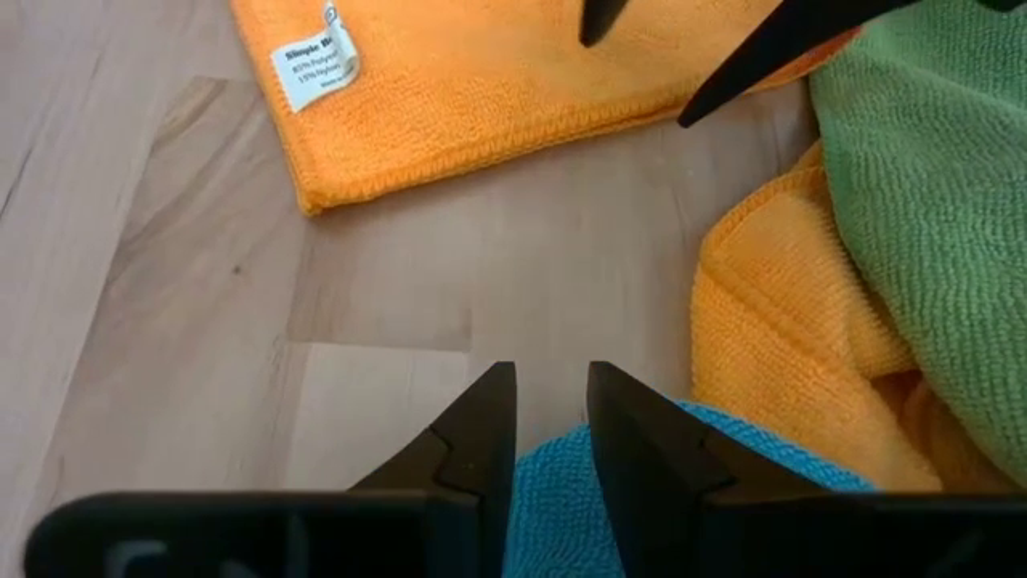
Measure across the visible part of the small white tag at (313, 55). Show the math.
Real span: about 2.4 cm
Edge pixels: (277, 74), (350, 37)
Span in the image = sqrt((350 - 277)^2 + (74 - 37)^2) = 82 px
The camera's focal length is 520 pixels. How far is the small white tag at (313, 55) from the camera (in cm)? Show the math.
Distance from the camera = focal length * real span / span in the image = 520 * 2.4 / 82 = 15.2 cm
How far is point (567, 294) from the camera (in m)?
0.14
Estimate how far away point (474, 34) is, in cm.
16.7
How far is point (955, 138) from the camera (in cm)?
13.9
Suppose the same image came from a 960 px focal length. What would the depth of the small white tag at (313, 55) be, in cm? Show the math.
Distance from the camera = focal length * real span / span in the image = 960 * 2.4 / 82 = 28.1 cm
